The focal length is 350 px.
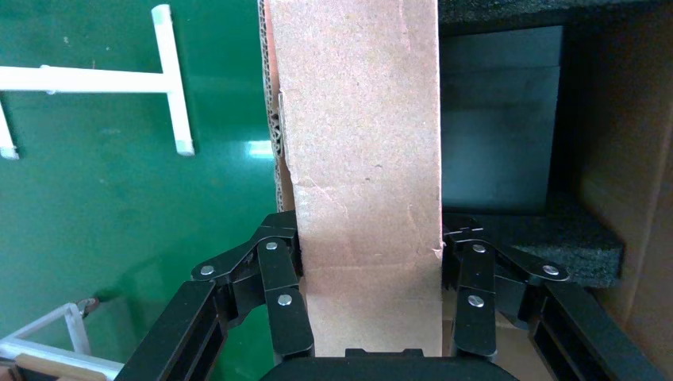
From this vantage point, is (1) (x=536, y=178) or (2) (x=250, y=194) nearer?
(1) (x=536, y=178)

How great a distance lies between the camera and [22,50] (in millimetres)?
1325

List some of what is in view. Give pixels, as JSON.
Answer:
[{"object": "carton", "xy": [362, 158]}]

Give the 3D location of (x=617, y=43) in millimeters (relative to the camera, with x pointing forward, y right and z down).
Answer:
(359, 294, -159)

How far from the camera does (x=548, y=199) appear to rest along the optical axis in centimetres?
48.3

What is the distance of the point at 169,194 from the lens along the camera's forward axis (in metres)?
1.389

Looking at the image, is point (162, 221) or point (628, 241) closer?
point (628, 241)

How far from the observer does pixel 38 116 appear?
1.452 metres

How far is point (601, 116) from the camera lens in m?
0.395

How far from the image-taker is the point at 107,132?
53.85 inches

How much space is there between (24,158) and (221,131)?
43.66 inches

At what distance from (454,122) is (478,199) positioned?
0.110 meters

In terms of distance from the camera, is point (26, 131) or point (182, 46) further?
point (26, 131)

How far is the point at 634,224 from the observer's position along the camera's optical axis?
330 millimetres

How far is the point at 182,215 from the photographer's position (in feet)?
4.643

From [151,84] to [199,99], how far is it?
0.176m

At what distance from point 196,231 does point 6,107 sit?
1.011 meters

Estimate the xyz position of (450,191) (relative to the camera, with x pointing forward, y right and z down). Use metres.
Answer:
(0.476, 0.156, -0.004)
